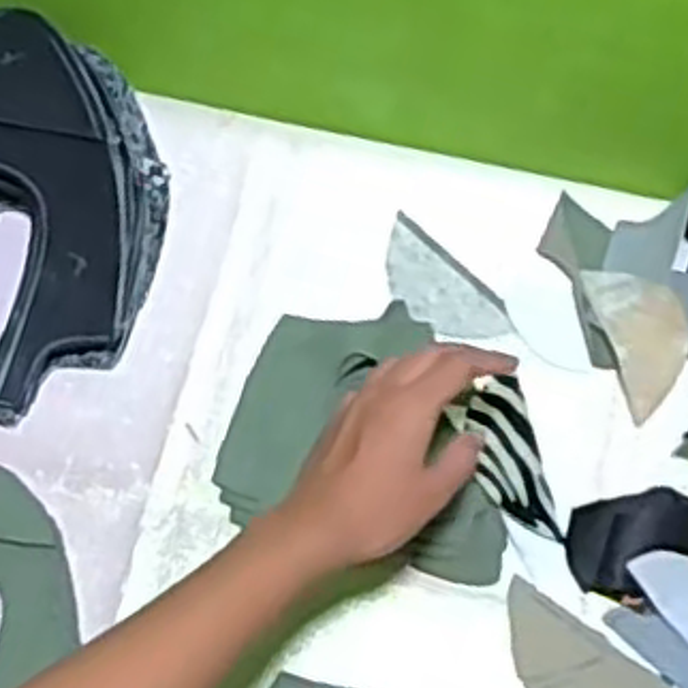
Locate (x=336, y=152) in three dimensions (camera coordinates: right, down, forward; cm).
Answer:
(-0.5, -13.0, 84.8)

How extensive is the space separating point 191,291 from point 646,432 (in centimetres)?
30.0

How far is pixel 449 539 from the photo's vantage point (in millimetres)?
720

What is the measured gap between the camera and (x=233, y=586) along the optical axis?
50.3 centimetres

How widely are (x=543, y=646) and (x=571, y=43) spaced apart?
0.342 metres

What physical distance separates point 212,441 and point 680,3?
0.362 meters

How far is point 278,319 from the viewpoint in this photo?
0.789 meters

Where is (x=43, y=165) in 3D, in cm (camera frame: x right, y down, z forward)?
(-18.1, -10.7, 74.3)

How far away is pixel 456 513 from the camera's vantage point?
72.1 centimetres

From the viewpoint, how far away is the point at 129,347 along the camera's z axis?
77.9 cm

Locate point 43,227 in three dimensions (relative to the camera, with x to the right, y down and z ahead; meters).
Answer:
(-0.183, -0.071, 0.749)

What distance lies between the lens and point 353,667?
0.693 m

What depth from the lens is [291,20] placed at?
75.4 centimetres

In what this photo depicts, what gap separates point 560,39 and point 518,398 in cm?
21.4

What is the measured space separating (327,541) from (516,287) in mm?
300

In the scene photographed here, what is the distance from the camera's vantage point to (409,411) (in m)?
0.586

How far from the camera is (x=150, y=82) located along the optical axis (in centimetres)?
83.1
